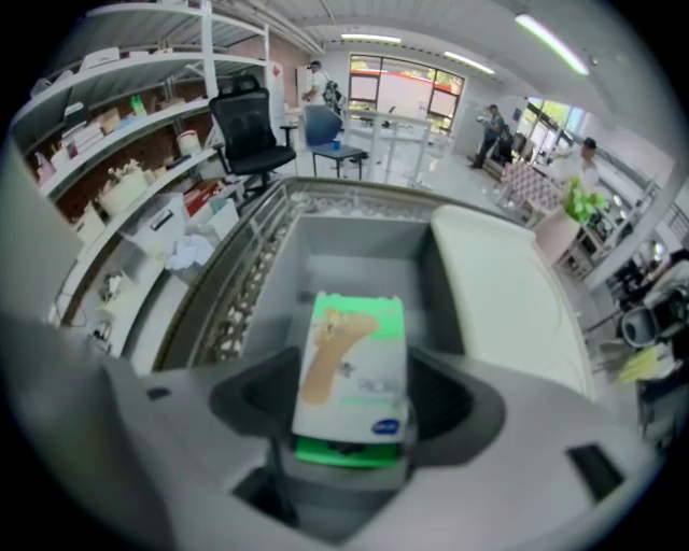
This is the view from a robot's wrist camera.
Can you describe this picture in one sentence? A wide-angle view from a gripper shows it holding a green and white package over a grey bin, in a bright room with shelves, chairs and several people in the background.
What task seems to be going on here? Moving a package into or out of a bin
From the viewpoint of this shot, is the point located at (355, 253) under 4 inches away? no
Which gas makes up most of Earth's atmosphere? Nitrogen
